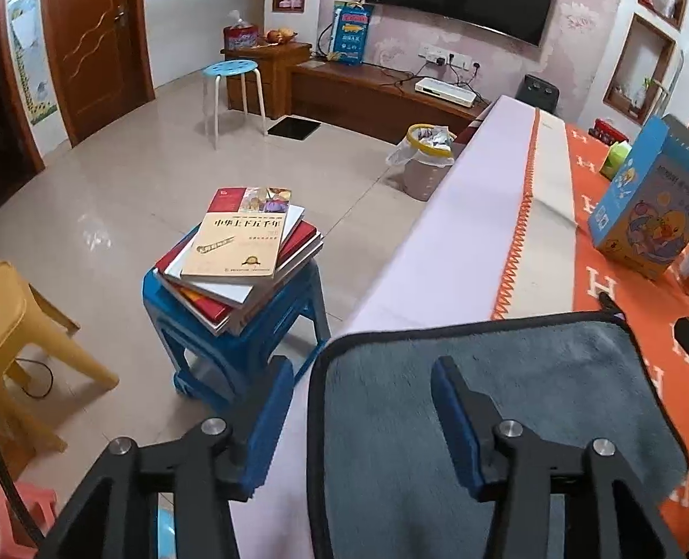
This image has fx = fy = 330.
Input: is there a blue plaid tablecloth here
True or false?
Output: false
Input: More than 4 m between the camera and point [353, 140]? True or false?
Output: false
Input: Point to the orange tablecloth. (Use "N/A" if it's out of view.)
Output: [623, 293]
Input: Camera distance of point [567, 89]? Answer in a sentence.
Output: From where the picture was taken, point [567, 89] is about 1.36 m away.
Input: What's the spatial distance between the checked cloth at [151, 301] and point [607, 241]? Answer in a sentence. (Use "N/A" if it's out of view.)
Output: N/A
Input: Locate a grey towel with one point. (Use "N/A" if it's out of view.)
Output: [532, 401]
